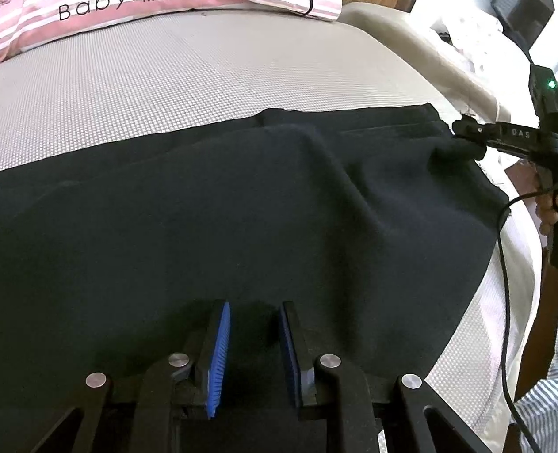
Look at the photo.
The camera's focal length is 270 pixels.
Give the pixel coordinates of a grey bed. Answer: [162, 80]
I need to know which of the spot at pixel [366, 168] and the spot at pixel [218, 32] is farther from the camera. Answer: spot at pixel [218, 32]
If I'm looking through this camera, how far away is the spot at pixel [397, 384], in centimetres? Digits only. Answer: 6.6
